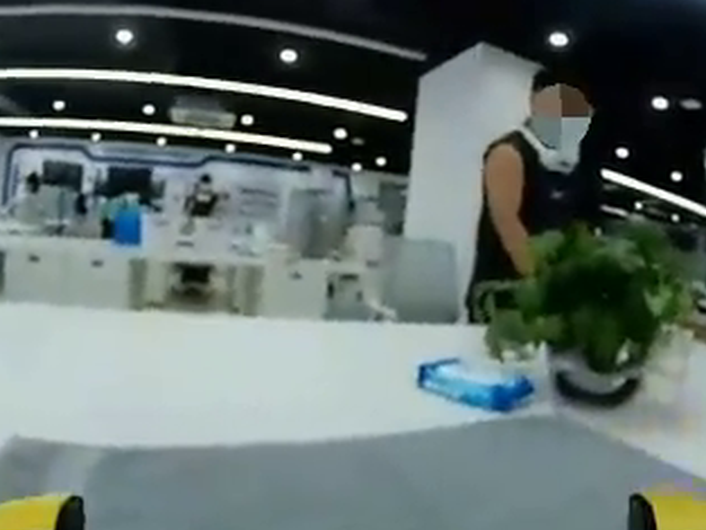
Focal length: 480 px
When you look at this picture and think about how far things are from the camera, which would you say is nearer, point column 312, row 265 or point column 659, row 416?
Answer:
point column 659, row 416
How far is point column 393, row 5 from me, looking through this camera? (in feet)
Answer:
10.7 feet
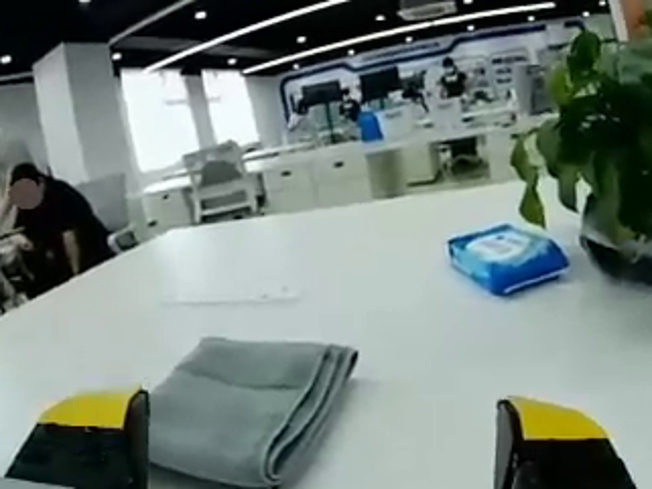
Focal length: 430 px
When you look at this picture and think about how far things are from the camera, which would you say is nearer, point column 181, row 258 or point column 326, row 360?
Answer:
point column 326, row 360
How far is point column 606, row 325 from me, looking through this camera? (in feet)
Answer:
1.2 feet
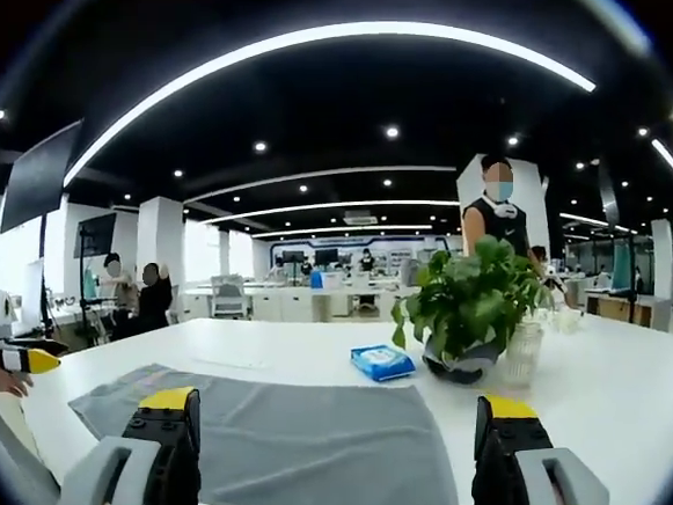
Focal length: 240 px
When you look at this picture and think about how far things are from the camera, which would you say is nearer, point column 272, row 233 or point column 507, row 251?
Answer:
point column 507, row 251
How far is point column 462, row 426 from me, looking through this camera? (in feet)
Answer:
0.9 feet
